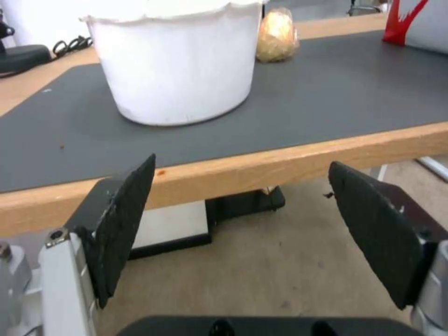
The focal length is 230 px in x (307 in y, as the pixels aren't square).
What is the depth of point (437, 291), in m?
0.068
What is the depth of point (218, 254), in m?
1.099
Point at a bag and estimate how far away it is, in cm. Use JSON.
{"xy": [420, 19], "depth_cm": 40.3}
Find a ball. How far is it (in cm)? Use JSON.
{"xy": [276, 34], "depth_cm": 40.9}
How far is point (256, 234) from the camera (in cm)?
116.9
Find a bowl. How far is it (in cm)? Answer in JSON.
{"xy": [177, 61], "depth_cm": 22.9}
